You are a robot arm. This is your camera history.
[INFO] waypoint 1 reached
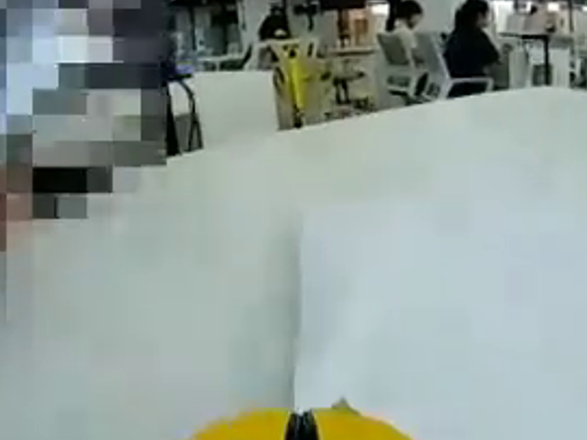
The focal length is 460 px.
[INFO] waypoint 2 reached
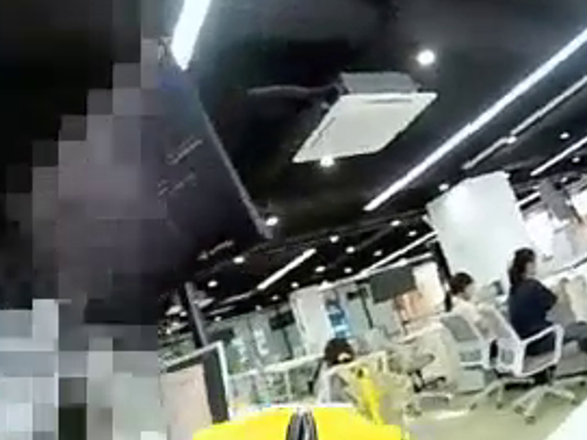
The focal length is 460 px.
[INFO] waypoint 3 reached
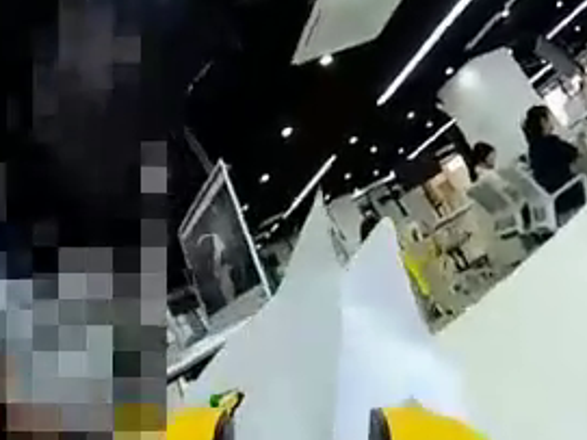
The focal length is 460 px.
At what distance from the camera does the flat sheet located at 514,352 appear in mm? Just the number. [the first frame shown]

171

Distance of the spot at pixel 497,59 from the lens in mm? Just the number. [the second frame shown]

3696

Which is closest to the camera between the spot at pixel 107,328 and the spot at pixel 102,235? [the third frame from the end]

spot at pixel 107,328

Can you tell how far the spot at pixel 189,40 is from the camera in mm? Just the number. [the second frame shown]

2081

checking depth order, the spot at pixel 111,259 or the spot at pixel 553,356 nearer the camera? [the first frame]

spot at pixel 553,356

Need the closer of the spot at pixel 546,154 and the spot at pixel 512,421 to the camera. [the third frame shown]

spot at pixel 512,421

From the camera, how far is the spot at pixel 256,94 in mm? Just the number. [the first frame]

2037

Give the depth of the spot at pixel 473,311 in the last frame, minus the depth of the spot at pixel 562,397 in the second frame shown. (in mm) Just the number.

-2106

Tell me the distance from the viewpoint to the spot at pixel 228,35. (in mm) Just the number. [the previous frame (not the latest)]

2659

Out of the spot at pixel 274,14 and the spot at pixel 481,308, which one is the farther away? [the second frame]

spot at pixel 481,308

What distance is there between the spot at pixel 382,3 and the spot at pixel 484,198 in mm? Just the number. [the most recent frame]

1868

